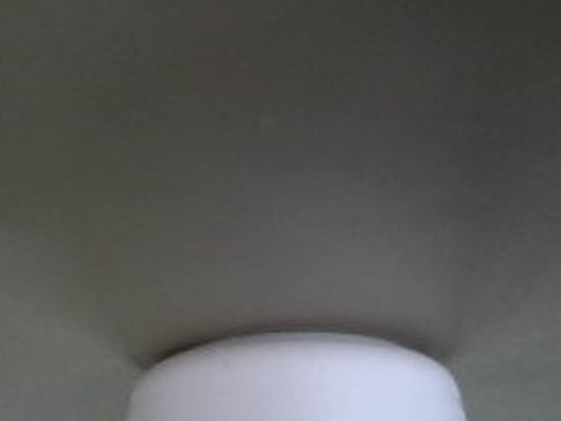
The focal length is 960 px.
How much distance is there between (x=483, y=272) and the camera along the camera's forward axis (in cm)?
12.9

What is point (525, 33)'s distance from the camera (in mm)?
75

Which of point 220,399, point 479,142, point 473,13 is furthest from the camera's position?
point 220,399

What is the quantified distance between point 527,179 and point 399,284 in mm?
37

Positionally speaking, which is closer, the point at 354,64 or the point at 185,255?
the point at 354,64

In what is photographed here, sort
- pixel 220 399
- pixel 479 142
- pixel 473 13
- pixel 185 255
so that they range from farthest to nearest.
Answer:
pixel 220 399, pixel 185 255, pixel 479 142, pixel 473 13

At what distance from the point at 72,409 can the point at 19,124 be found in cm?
13.5

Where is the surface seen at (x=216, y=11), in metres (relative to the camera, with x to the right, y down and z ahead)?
(-0.005, -0.015, 0.071)

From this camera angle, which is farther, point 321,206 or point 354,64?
point 321,206

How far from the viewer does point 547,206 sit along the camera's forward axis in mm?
108

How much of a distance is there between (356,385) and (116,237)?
0.05 meters

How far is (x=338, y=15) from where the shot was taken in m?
0.07

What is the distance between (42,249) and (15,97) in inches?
1.49

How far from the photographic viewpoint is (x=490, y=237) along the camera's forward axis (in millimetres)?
116

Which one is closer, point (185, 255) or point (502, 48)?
point (502, 48)

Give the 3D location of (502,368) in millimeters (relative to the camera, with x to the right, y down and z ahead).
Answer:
(42, 30, 183)

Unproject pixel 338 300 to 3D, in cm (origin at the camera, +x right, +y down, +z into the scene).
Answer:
(0.8, 1.3, 14.0)

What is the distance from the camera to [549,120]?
0.291ft

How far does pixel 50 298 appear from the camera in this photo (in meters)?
0.14

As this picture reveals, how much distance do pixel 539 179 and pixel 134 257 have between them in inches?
1.97

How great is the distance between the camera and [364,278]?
13.0cm

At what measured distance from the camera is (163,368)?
6.27 inches
